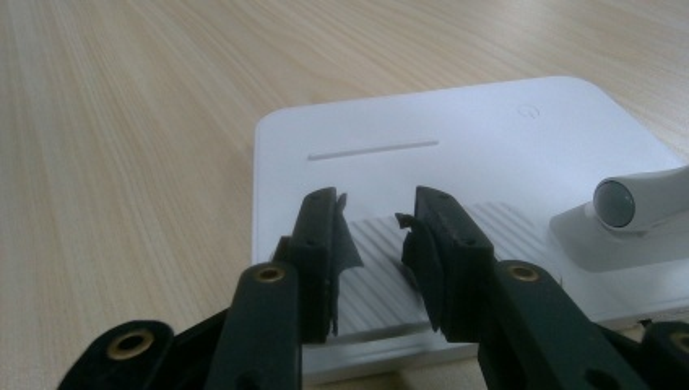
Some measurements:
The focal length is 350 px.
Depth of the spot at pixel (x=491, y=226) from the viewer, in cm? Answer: 11.0cm
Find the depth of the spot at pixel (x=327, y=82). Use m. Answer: 0.210m
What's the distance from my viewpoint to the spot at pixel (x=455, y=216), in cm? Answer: 8.4cm
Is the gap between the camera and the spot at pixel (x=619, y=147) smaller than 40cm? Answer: yep
